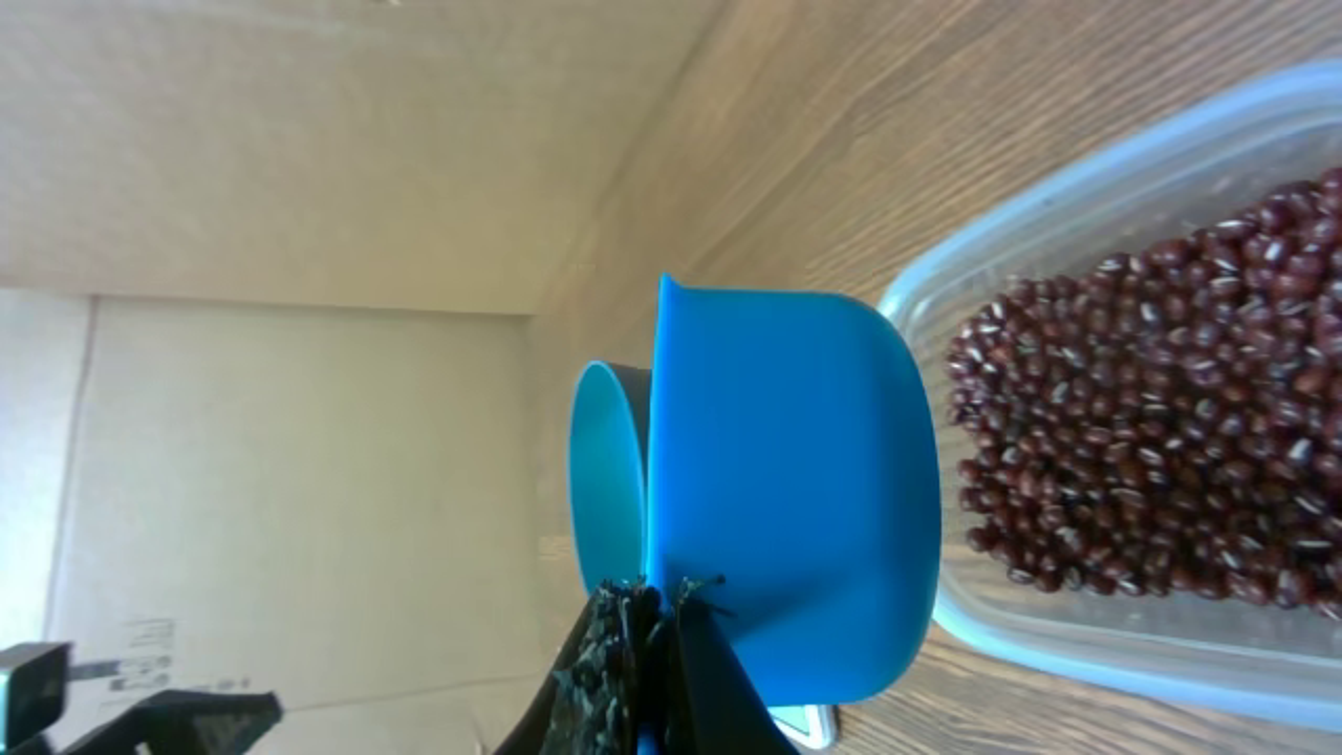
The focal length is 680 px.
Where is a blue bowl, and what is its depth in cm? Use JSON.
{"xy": [793, 491], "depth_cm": 10.0}
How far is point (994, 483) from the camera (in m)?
0.211
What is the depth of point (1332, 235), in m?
0.135
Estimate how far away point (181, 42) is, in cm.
47.9
